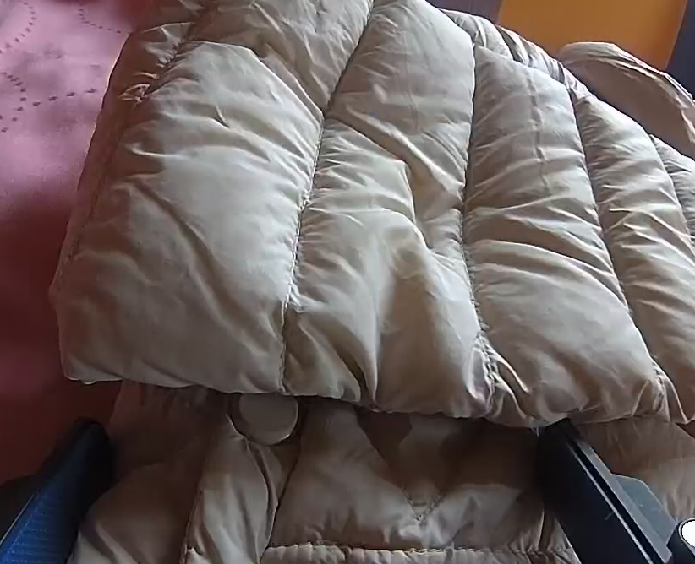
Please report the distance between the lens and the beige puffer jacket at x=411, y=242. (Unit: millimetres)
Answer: 105
